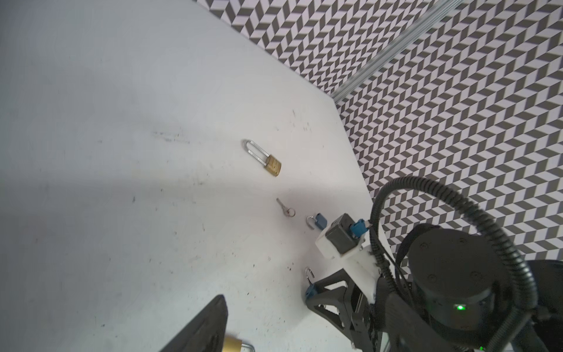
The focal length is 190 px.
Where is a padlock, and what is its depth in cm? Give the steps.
Pixel: (272, 165)
Edge pixels: (244, 141), (279, 171)
Size in the image = √((279 − 244)² + (171 − 141)²) = 46 px
True size ≈ 7.4 cm
Depth = focal length × true size ÷ size in the image = 190 × 7.4 ÷ 46 = 30.6 cm
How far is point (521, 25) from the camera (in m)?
0.497
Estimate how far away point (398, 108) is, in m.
0.675
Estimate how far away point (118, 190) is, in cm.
17.8
